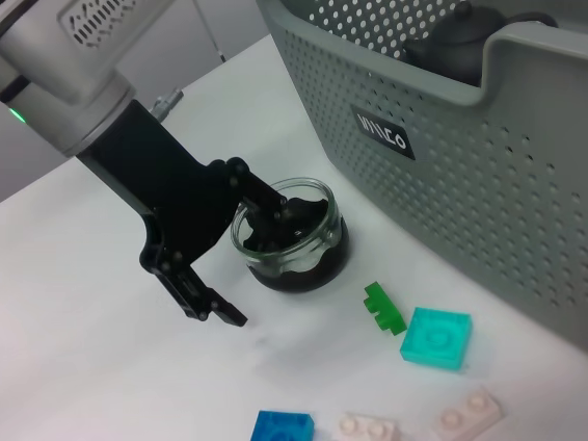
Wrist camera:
Input: Find the true width of the cyan block near (436,339).
a: 3.3 cm
b: 1.5 cm
Output: a
Input: How far away does the cyan block near (436,339) sit from the point where this was shot?
a: 17.7 cm
b: 35.4 cm
c: 70.6 cm
d: 141.0 cm
Output: b
Input: I'd like to know which is nearer the camera: the dark teapot or the green block near (388,318).
a: the green block
b: the dark teapot
Output: a
